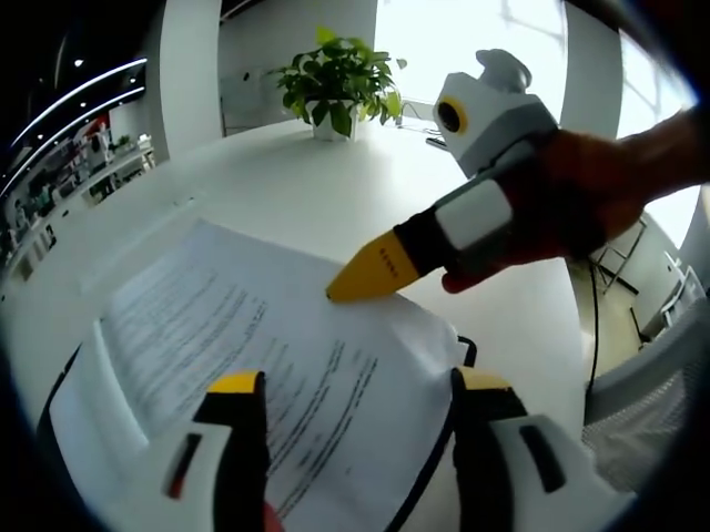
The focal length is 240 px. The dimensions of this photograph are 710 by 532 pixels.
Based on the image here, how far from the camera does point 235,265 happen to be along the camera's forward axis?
200mm

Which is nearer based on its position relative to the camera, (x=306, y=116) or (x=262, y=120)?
(x=306, y=116)

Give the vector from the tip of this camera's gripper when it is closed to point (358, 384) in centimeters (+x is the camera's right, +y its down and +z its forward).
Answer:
(-0.3, 1.0, 0.8)

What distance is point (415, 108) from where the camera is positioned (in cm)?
174.0

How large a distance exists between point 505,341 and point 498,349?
0.01 m

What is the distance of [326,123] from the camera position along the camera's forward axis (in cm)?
55.5

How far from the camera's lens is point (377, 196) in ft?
1.08

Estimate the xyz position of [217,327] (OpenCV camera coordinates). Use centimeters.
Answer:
(-10.3, 4.6, 14.6)

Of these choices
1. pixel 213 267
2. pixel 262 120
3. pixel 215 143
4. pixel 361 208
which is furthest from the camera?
pixel 262 120

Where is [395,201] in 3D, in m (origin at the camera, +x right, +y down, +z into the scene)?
(0.053, -0.092, 0.321)

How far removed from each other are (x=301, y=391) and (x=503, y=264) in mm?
140

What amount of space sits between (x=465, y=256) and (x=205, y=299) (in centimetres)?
19.1

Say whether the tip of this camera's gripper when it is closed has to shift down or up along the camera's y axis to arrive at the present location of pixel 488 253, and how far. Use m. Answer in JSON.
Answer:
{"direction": "up", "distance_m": 0.064}

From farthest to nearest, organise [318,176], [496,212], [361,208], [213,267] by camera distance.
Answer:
[318,176] → [361,208] → [213,267] → [496,212]

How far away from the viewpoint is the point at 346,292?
0.386 ft

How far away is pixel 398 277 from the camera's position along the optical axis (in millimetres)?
106

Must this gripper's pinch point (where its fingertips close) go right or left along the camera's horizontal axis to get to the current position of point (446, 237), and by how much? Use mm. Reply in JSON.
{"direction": "right", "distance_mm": 33}

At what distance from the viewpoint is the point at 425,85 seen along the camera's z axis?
1.62m

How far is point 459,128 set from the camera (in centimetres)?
12.2

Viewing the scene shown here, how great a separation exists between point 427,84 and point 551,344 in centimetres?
231.7

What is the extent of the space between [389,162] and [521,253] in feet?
1.35

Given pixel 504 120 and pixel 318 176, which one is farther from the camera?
pixel 318 176

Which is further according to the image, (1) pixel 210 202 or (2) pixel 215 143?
(2) pixel 215 143

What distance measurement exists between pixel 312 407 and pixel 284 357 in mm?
38

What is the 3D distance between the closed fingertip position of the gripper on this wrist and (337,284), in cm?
5.1

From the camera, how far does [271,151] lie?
53.2 cm

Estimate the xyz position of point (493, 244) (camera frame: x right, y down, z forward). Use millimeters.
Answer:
(59, -9, 90)
